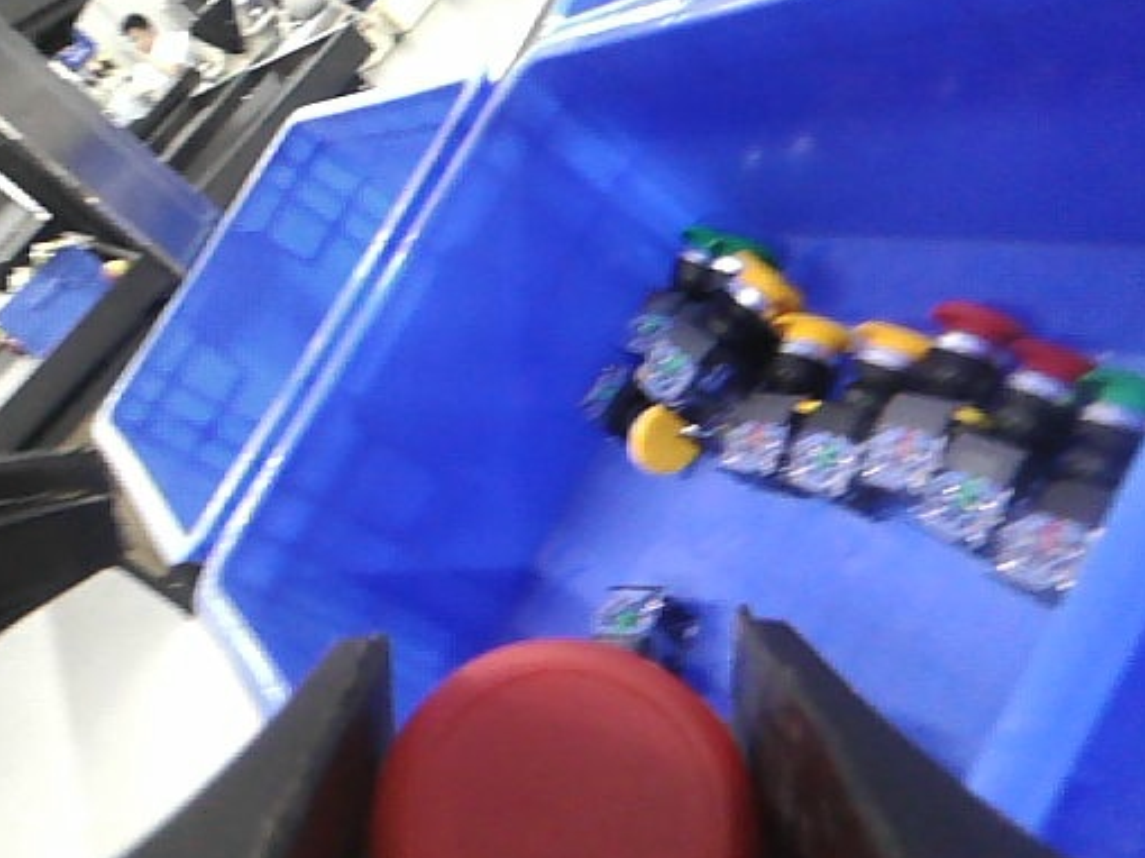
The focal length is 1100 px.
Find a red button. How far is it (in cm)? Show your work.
Pixel: (564, 816)
Edge pixels: (376, 807), (753, 807)
Span in the image = 753 - 376 = 377 px
Physical span ≈ 3.5 cm
Depth = focal length * physical span / span in the image = 1100 * 3.5 / 377 = 10.2 cm
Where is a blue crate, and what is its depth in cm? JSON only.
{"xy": [993, 99], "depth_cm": 38.0}
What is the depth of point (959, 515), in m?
0.394
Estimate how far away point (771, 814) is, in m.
0.100
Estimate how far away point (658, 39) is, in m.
0.469
